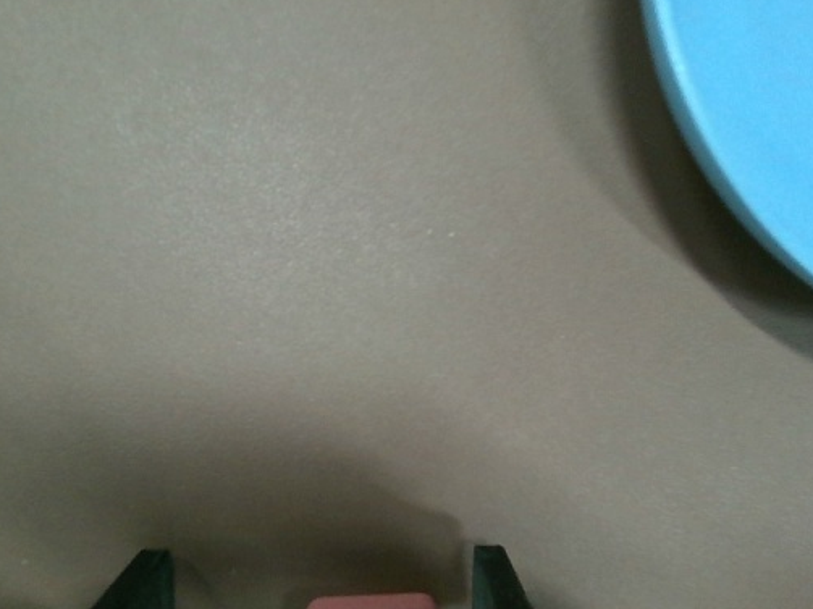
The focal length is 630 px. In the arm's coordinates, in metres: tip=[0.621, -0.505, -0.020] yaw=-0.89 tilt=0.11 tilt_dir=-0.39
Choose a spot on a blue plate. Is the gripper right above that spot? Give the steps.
Blue plate: pixel (762, 25)
Where the gripper would land: (322, 568)
Error right in the picture ≈ 0.115 m
Error up in the picture ≈ 0.140 m
Picture right, in the arm's axes = (cos(yaw), sin(yaw)) = (cos(-0.89), sin(-0.89)) = (0.629, -0.777)
Picture up, in the arm's axes = (-sin(yaw), cos(yaw)) = (0.777, 0.629)
Move = error right × picture right + error up × picture up = 0.115 × (0.629, -0.777) + 0.140 × (0.777, 0.629) = (0.181, -0.001) m
New position = tip + move = (0.621, -0.505) + (0.181, -0.001) = (0.802, -0.506) m
Length of the move = √(0.181² + (-0.001)²) = 0.181 m
Lined up (within 0.02 m)? 0.181 ≥ 0.02, so no
